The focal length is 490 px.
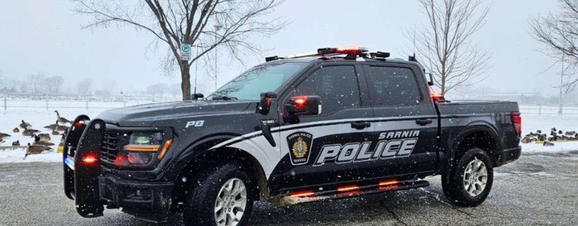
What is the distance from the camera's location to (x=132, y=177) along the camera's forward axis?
407cm

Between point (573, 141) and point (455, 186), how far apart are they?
11899 millimetres

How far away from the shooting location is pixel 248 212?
4.57 m

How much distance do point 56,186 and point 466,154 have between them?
18.8 feet

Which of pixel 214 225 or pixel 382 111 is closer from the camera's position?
pixel 214 225

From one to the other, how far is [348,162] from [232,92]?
153 centimetres

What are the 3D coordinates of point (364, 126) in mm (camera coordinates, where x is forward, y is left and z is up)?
(5195, -809, -147)

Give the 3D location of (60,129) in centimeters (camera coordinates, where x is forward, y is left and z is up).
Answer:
(1392, 655, -47)

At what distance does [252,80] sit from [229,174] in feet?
5.07

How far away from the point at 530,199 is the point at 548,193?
28.3 inches

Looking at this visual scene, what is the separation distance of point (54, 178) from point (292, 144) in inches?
192

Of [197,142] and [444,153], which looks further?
[444,153]

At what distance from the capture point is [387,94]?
5617 millimetres

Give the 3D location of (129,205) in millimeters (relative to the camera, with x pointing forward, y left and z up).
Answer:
(4059, 1334, -770)

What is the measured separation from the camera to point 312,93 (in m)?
5.05

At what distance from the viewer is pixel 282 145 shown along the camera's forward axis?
15.3ft

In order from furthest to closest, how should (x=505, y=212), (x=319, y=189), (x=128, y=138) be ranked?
(x=505, y=212) → (x=319, y=189) → (x=128, y=138)

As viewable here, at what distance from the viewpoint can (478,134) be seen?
6.50m

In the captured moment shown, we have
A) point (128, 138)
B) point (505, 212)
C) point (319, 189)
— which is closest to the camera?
point (128, 138)

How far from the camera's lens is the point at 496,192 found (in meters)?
7.33

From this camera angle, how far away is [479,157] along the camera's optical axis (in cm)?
633

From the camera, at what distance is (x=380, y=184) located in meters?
5.51

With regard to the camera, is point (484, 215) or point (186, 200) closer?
point (186, 200)
